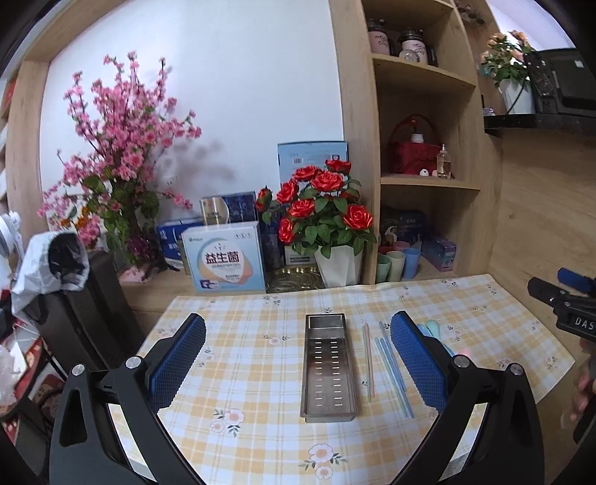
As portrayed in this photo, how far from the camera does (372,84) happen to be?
18.82 inches

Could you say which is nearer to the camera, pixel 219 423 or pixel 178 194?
pixel 219 423

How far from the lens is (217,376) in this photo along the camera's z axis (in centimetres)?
41.9

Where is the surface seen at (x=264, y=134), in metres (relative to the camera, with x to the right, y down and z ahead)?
(-0.134, -0.473, 0.868)

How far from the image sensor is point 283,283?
0.835m

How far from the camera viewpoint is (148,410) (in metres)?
0.045

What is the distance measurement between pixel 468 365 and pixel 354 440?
1.133 ft

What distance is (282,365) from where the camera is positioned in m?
0.454

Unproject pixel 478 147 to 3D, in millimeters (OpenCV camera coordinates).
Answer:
(625, -346, 546)

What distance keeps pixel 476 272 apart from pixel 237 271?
2.992ft

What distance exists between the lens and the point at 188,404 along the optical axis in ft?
1.116

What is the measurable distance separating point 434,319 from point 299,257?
0.584 metres

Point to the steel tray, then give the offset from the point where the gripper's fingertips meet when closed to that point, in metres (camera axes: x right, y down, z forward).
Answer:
(330,368), offset (0.072, 0.219, 0.305)

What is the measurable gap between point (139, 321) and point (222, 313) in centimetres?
43.1

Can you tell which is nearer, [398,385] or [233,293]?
[398,385]

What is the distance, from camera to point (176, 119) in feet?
2.677

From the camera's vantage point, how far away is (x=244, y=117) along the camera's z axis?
0.835 m

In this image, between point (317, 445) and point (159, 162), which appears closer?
point (317, 445)
